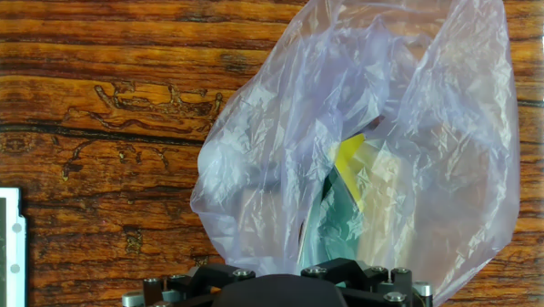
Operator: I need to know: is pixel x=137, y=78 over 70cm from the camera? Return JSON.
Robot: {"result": false}
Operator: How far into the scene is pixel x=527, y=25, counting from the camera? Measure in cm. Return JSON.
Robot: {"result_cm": 43.8}
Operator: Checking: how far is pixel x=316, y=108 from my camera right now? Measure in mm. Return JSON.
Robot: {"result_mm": 338}
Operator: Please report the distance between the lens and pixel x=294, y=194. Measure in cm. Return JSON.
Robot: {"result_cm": 33.5}
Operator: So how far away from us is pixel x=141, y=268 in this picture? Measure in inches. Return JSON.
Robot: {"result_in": 17.4}
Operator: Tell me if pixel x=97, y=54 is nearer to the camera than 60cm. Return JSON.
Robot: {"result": true}
